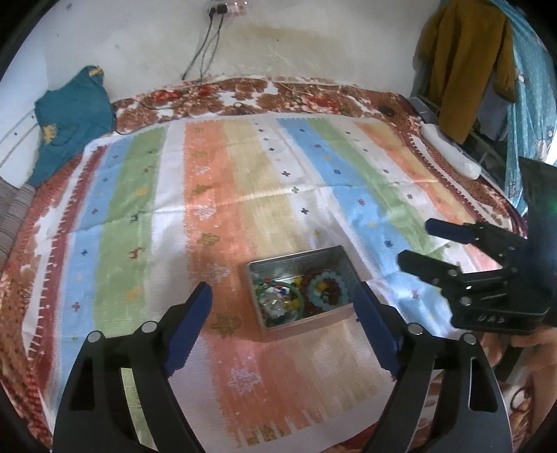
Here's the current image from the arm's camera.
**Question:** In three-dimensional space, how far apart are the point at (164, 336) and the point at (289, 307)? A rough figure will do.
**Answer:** 241mm

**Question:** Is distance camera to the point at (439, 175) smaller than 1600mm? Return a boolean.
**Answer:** true

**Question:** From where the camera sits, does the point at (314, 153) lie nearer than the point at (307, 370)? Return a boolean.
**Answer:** false

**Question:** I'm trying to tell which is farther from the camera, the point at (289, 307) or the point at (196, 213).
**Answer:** the point at (196, 213)

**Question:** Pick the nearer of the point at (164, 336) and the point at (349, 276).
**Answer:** the point at (164, 336)

